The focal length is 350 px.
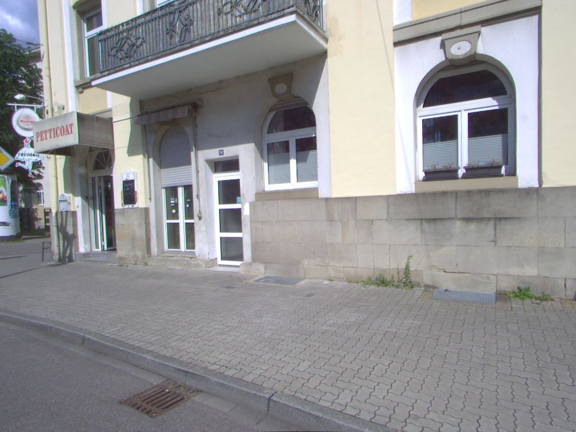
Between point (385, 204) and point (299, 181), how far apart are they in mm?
2124

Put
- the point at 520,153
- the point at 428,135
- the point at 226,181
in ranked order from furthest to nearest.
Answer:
1. the point at 226,181
2. the point at 428,135
3. the point at 520,153

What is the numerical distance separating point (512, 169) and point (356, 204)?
2.52 meters

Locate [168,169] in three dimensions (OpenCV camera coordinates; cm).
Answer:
(-309, -117, 930)

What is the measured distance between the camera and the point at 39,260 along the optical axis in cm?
1207

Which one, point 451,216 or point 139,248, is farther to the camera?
point 139,248

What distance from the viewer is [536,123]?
16.6 ft

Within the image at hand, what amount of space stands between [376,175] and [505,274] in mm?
2488

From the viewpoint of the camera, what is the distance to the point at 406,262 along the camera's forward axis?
5.88 m

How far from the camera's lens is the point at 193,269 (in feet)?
27.3

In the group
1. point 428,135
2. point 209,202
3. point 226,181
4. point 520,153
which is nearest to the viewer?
point 520,153

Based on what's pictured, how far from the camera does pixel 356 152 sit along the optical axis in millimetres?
6360

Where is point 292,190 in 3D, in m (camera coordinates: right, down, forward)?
(0.11, -0.52, 7.45)

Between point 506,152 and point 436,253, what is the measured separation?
191cm

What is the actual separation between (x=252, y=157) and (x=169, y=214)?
10.8 ft

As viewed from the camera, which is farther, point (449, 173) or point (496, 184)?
point (449, 173)

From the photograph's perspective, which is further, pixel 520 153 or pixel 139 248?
pixel 139 248

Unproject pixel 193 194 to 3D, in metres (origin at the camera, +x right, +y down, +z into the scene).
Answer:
(-2.23, -0.49, 8.43)

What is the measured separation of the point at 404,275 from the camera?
5.90 meters

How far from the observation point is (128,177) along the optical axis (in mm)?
9569

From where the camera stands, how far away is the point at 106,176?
1132cm

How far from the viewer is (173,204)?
366 inches

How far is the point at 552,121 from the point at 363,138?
277cm
